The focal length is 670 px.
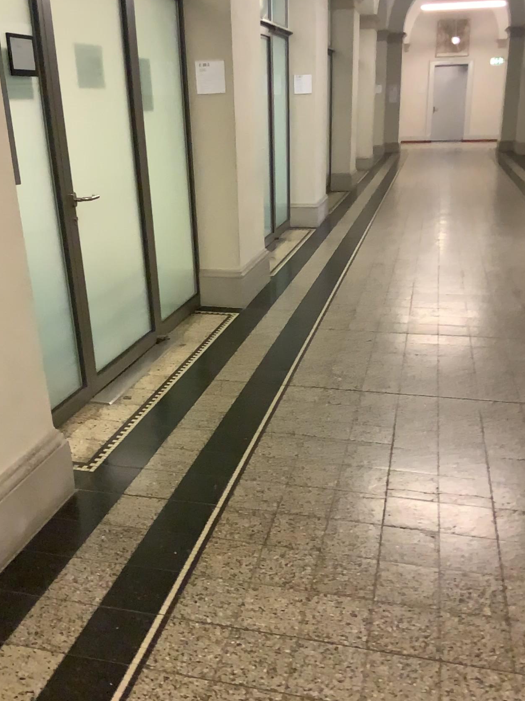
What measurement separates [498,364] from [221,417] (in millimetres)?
1688

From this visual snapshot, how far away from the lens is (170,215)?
4.66 meters

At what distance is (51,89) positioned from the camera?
9.68ft

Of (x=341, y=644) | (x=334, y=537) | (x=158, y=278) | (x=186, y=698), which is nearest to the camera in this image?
(x=186, y=698)

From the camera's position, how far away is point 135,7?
3.85m

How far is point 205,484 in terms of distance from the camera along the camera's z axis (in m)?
2.76

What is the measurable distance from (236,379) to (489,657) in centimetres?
219

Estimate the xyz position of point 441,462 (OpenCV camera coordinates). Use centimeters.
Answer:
(77, 48, 288)

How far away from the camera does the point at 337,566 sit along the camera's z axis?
2.26 meters

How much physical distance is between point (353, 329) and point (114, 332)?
1622 millimetres

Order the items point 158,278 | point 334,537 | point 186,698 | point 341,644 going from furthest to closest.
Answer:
point 158,278 > point 334,537 > point 341,644 > point 186,698

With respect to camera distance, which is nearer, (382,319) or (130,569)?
(130,569)

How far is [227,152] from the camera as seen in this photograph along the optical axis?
15.8 ft

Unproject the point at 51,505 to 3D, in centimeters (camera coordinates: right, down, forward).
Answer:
(-81, 60, 257)

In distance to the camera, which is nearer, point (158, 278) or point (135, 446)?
point (135, 446)

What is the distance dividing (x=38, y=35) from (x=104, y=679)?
2507 millimetres

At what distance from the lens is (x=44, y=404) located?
2579mm

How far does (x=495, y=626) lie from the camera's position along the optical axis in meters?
1.98

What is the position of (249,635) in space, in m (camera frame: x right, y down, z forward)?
(-0.04, 0.84, 1.97)

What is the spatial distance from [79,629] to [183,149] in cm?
367

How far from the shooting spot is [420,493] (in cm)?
265

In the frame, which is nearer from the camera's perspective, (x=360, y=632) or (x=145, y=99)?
(x=360, y=632)

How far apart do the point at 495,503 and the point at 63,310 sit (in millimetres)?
2171
